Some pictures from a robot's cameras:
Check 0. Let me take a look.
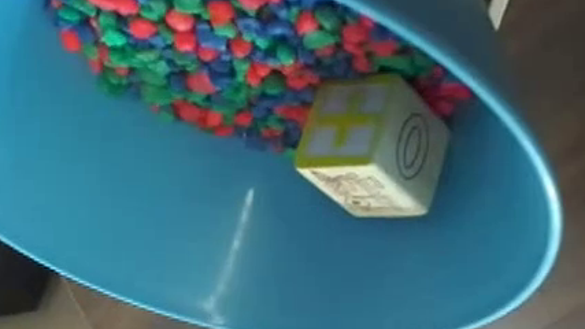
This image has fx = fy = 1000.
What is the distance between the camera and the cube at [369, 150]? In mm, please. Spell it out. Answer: two hundred seventy-two millimetres
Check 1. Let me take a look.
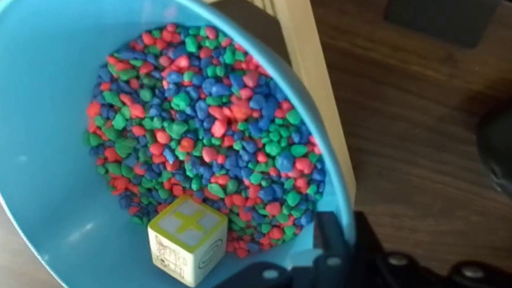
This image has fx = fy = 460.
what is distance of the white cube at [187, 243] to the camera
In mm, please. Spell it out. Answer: two hundred twelve millimetres
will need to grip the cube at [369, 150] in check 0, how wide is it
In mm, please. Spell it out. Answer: forty-two millimetres
